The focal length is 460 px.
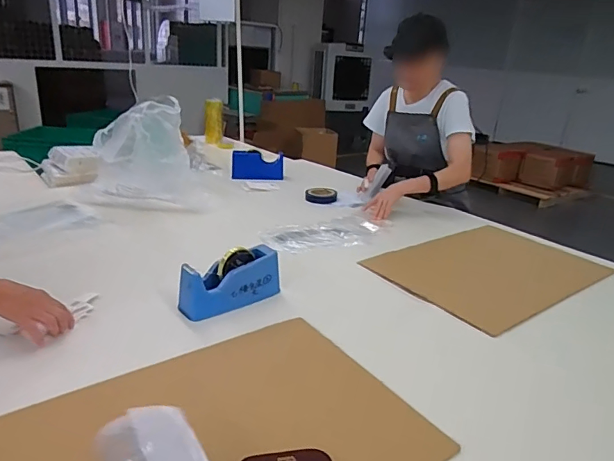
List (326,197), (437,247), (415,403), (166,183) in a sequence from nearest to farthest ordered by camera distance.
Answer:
(415,403)
(437,247)
(166,183)
(326,197)

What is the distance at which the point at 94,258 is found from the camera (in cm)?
104.8

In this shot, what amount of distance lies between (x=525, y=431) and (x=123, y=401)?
0.55m

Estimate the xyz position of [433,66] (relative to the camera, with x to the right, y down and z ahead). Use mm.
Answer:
(386, -500, 1421)

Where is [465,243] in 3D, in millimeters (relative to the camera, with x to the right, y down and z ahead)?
(427, 35, 1250)

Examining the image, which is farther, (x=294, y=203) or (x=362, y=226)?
(x=294, y=203)

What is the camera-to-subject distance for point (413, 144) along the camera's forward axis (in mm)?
1533

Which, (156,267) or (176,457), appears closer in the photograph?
(176,457)

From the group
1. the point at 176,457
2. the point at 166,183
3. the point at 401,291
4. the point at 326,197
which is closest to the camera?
the point at 176,457

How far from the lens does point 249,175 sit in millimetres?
1710

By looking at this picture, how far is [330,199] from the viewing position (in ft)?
4.93

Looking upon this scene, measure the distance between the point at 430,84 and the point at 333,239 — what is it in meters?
0.62

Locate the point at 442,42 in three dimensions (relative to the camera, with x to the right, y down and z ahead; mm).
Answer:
(401, -558, 1379)

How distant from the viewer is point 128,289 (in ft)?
3.09

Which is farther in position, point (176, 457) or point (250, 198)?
point (250, 198)

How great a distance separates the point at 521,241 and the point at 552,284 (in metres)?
0.27

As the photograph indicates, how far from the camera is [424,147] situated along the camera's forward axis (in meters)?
1.50

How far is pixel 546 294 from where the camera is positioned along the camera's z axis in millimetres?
980

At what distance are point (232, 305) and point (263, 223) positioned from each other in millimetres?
441

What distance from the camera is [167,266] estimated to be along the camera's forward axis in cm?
103.3

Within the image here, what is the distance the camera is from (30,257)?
1.04 meters

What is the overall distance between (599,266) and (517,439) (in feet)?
2.14

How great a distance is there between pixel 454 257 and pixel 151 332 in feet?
2.42
